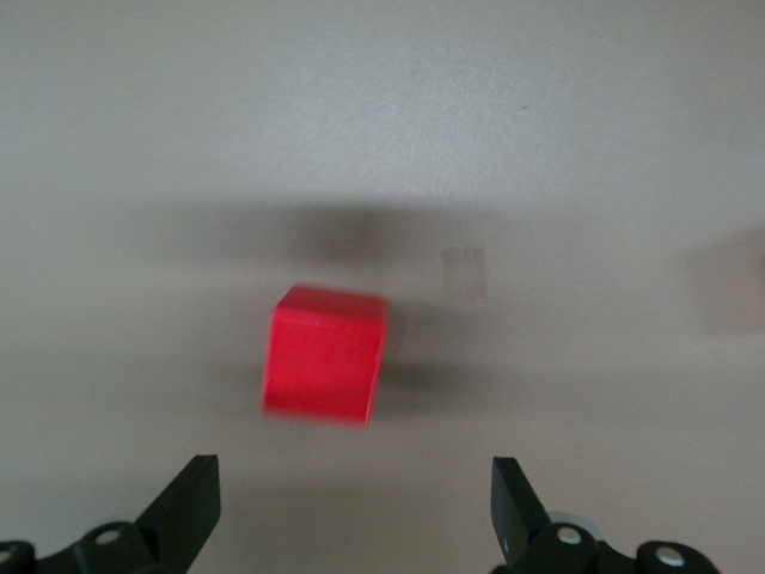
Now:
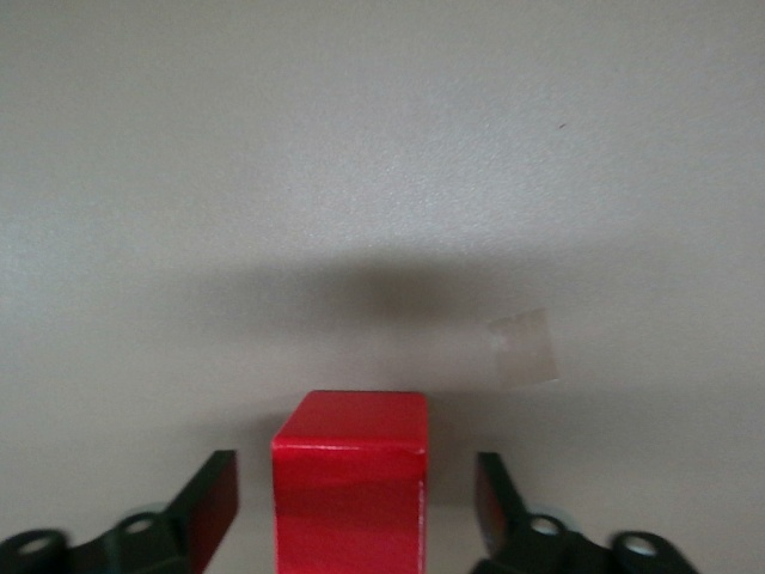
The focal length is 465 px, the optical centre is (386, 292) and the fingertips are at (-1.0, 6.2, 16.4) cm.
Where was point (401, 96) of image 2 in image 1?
[405, 56]
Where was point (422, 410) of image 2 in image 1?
[383, 306]
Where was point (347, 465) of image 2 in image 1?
[328, 328]
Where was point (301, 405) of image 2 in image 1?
[288, 293]
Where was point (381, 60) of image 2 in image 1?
[394, 23]
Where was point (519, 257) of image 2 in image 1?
[474, 204]
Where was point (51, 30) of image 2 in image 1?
out of view
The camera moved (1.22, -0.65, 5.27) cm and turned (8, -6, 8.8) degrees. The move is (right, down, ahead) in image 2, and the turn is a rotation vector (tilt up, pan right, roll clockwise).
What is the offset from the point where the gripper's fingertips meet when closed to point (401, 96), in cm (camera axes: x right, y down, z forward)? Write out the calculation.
Same point in image 1: (405, 56)
Lens distortion: small
Without the rotation = (405, 56) rotated by (-8, 6, -8.8) degrees = (422, 128)
Shift in y = 128 - 96 = 32 px
Pixels from centre = 128 - 292 = -164 px
Depth = (focal length · move down - pixels from centre · move ahead) / shift = (465 · (-0.65) - (-164) · 5.27) / 32 = (-302.25 - (-864.28)) / 32 = 562.03 / 32 = 17.6 cm
Right of the camera = (x - centre x) · depth / focal length = (401 - 386) · 17.6 / 465 = 0.6 cm
Down from the camera = (y - centre y) · depth / focal length = (96 - 292) · 17.6 / 465 = -7.4 cm
From the fingertips = (right, down, depth) - fingertips = (0.6, -7.4, 17.6) - (-1.0, 6.2, 16.4) = (1.6, -13.6, 1.2) cm
Between the fingers? no
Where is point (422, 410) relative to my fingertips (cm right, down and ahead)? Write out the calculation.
Same point in image 1: (383, 306)
Lens distortion: small
Without the rotation = (383, 306) rotated by (-8, 6, -8.8) degrees = (439, 368)
Shift in y = 368 - 410 = -42 px
Pixels from centre = 368 - 292 = 76 px
Depth = (focal length · move down - pixels from centre · move ahead) / shift = (465 · (-0.65) - 76 · 5.27) / (-42) = (-302.25 - 400.52) / (-42) = -702.77 / (-42) = 16.7 cm
Right of the camera = (x - centre x) · depth / focal length = (422 - 386) · 16.7 / 465 = 1.3 cm
Down from the camera = (y - centre y) · depth / focal length = (410 - 292) · 16.7 / 465 = 4.2 cm
From the fingertips = (right, down, depth) - fingertips = (1.3, 4.2, 16.7) - (-1.0, 6.2, 16.4) = (2.3, -2.0, 0.3) cm
Between the fingers? no
